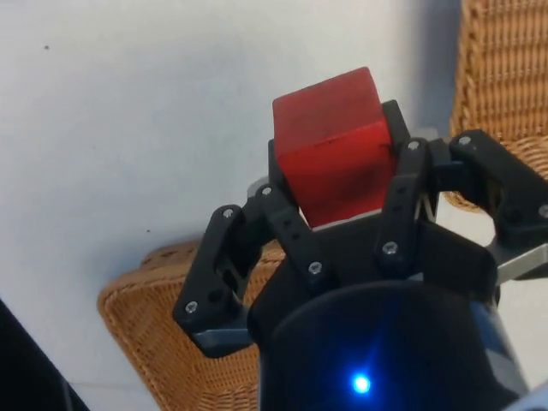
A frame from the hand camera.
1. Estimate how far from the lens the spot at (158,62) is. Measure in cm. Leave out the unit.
39.3
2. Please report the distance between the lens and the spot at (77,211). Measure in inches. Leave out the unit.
18.9
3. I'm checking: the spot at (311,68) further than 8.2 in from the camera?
yes
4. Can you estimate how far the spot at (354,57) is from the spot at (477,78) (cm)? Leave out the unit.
9.5
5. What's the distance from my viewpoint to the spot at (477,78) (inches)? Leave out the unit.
15.8
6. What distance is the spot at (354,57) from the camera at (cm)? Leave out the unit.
39.9
